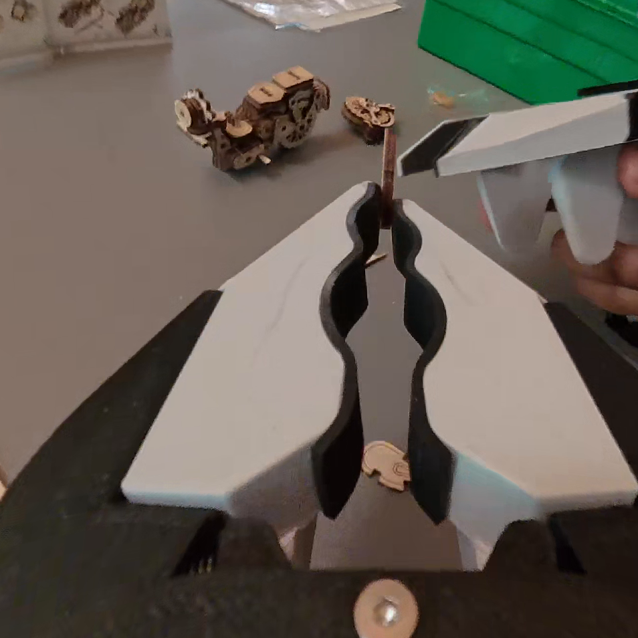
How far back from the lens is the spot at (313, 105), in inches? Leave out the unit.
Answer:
13.1
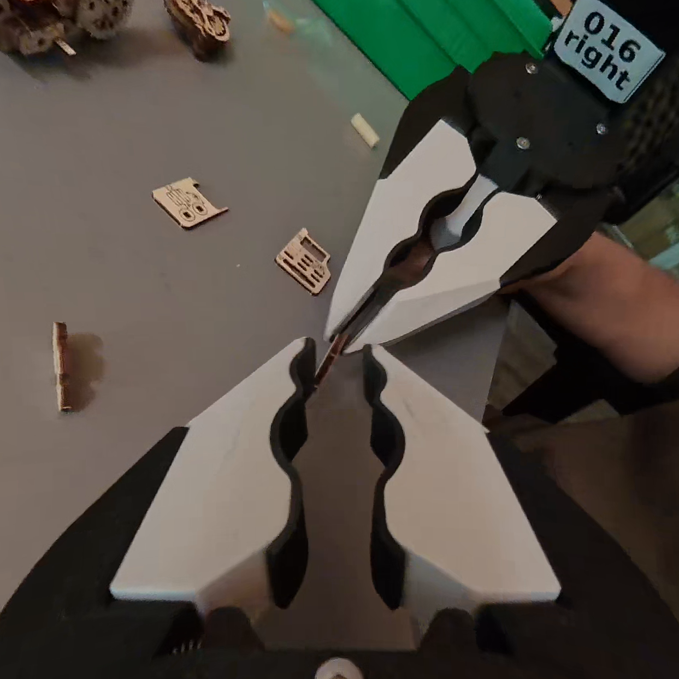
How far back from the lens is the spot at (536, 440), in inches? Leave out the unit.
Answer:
11.6
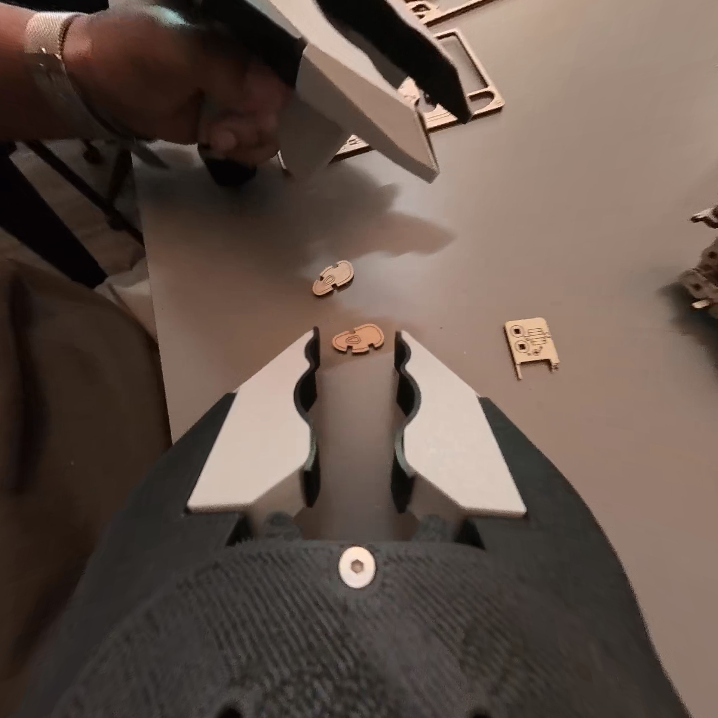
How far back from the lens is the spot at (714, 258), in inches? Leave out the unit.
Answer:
6.0
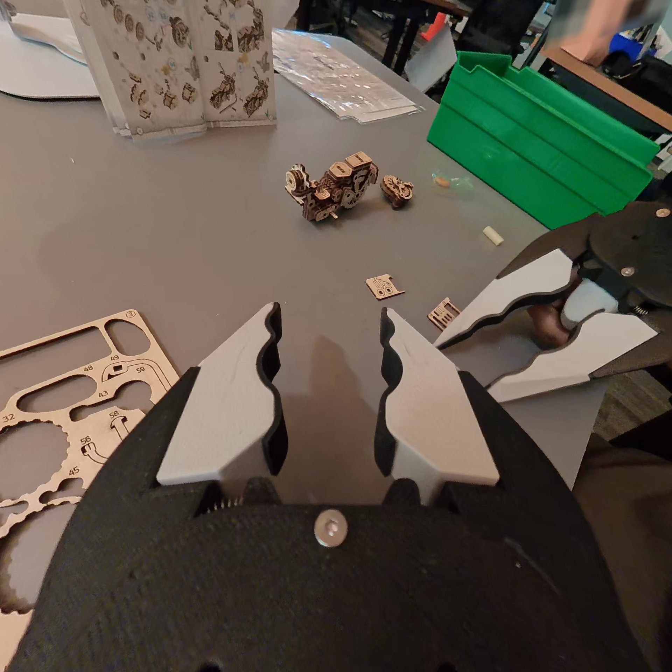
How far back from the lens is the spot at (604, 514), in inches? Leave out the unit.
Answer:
7.8
